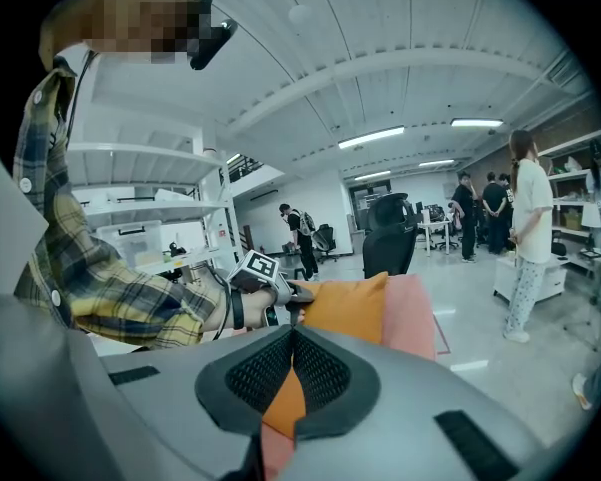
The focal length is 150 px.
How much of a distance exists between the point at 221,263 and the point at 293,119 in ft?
8.212

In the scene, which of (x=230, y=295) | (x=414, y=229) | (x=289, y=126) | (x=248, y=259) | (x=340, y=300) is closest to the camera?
(x=230, y=295)

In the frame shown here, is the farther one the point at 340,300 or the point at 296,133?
the point at 296,133

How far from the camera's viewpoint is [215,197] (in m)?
1.665

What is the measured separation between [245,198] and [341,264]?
13.529ft

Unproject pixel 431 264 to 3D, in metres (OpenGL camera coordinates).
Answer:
(2.600, -0.435, -2.439)

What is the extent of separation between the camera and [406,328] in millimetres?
300

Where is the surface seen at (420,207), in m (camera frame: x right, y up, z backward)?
(3.078, 0.885, -3.293)

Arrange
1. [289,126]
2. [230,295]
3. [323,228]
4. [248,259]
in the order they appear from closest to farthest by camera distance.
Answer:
[230,295] < [248,259] < [289,126] < [323,228]

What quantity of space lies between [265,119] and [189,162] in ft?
5.384

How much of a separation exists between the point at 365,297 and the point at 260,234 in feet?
17.661

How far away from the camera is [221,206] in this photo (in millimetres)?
1260

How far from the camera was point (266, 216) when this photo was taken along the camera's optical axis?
524.5 centimetres

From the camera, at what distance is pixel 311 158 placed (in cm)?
361.0

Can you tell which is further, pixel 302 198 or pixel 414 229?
pixel 302 198

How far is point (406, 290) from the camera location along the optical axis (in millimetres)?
365

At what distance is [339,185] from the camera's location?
14.643ft

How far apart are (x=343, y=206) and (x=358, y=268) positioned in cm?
207.6

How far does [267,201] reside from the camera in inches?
202.74

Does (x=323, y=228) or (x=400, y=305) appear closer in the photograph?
(x=400, y=305)

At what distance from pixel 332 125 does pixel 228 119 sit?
181.8 centimetres

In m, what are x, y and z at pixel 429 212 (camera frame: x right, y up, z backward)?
(2.989, 0.689, -2.897)

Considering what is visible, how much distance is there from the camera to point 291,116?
2.090 meters
